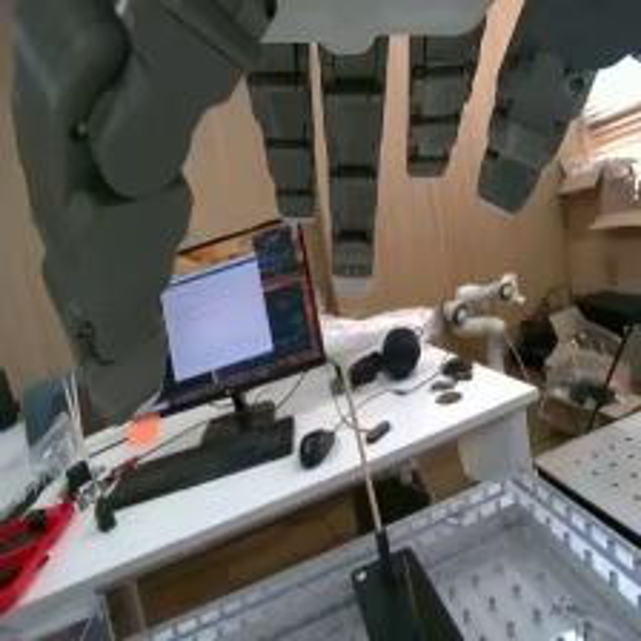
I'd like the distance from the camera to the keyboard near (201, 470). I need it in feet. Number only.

2.8

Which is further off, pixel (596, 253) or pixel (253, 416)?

pixel (596, 253)

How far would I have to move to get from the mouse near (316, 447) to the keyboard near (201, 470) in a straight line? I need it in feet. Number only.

0.9

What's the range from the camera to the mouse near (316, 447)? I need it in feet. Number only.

2.6

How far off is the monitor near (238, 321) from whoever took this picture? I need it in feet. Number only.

3.5

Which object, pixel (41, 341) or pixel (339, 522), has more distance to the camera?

pixel (41, 341)

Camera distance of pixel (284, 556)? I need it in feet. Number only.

6.0

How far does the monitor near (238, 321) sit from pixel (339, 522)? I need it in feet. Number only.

3.9

